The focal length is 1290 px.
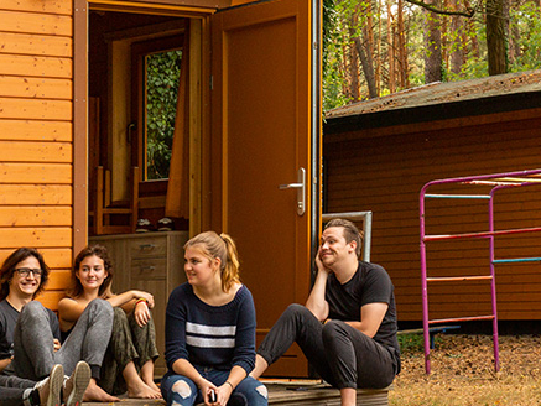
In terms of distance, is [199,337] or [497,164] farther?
[497,164]

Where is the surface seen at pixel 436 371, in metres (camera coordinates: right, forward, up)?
(1.65, 12.80, -1.68)

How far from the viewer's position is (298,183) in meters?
7.73

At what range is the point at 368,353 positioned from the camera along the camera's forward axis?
726cm

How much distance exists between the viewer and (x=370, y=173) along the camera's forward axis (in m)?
17.9

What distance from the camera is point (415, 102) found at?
1718 centimetres

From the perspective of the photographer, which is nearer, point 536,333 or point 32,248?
point 32,248

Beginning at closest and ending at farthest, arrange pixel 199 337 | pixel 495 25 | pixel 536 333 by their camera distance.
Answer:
1. pixel 199 337
2. pixel 536 333
3. pixel 495 25

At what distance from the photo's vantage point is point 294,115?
7834mm

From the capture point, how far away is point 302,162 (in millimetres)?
7753

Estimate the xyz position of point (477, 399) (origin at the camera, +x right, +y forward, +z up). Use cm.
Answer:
(164, 1023, -156)

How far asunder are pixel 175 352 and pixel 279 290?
146 centimetres

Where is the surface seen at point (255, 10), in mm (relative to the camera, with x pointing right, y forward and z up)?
(-93, 8022, 1182)

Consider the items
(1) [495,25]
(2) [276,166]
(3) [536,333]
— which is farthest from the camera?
(1) [495,25]

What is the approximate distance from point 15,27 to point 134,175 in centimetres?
307

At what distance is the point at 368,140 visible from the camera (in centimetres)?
1790

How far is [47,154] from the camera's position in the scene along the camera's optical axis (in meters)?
7.47

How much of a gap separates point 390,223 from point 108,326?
36.2 ft

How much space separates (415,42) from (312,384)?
1584 inches

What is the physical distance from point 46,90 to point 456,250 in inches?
405

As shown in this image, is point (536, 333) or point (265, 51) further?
point (536, 333)

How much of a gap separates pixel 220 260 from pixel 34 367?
3.75ft

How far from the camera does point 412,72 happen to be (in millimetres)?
48250
